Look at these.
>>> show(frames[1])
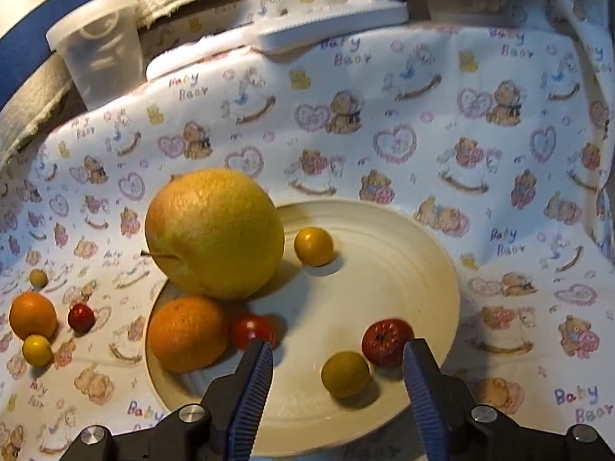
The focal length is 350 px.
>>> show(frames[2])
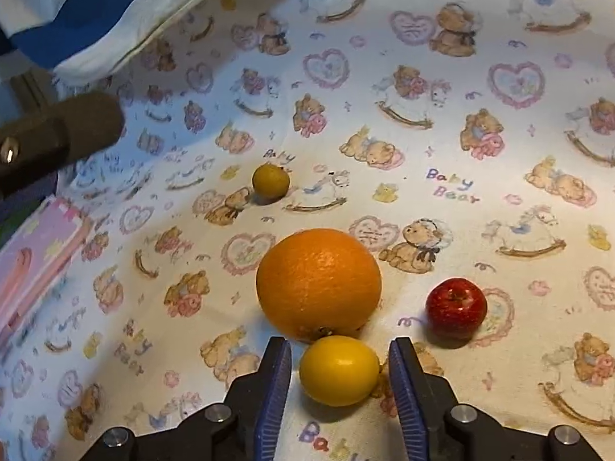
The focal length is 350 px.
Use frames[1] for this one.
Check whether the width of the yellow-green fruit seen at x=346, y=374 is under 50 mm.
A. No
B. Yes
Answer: B. Yes
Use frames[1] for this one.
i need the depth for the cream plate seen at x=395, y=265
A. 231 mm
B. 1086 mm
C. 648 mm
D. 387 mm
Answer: A. 231 mm
